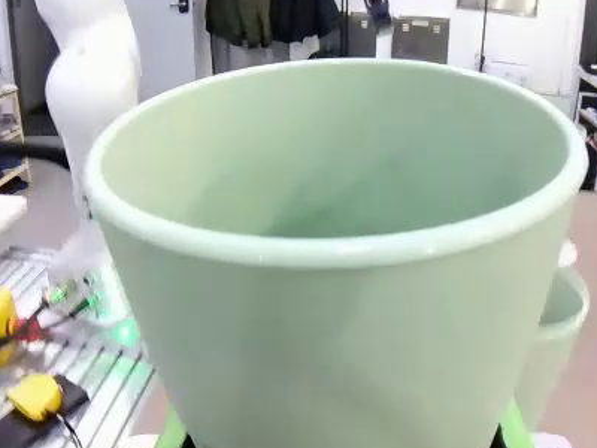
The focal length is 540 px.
From where the picture was taken, the cup near [339, 309] is about 6.0 cm away.
Comparing the point at [494, 156] with the point at [539, 85], the object at greater depth is the point at [539, 85].
The point at [429, 139] sits 11.6 cm from the camera.
Between the point at [326, 190] and the point at [512, 0], the one more in the foreground is the point at [326, 190].
The distance separating the cup near [339, 309] and the point at [326, 190] is roughly 7.2 cm.
